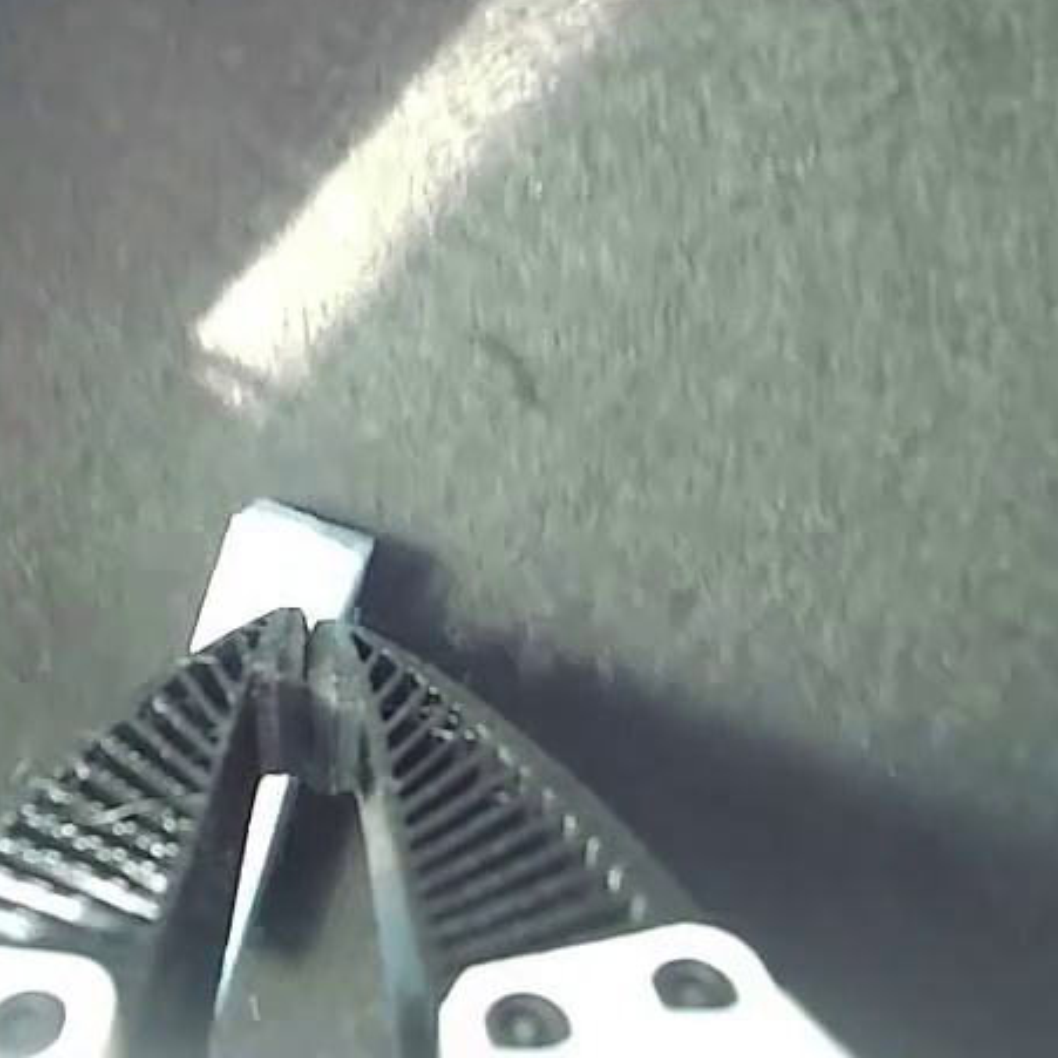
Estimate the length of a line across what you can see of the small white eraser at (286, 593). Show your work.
True size ≈ 2.0 cm
Opposite edges: (215, 570), (346, 613)
Size in pixels = √((346 - 215)² + (613 - 570)²) = 138 px
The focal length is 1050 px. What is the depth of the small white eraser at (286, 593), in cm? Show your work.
Distance from the camera = focal length · true size / size in pixels = 1050 · 2.0 / 138 = 15.2 cm
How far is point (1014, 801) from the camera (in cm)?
12.8
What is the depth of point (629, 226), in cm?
13.4
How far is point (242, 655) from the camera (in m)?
0.126
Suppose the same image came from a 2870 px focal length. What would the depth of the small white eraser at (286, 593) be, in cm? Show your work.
Distance from the camera = focal length · true size / size in pixels = 2870 · 2.0 / 138 = 41.6 cm
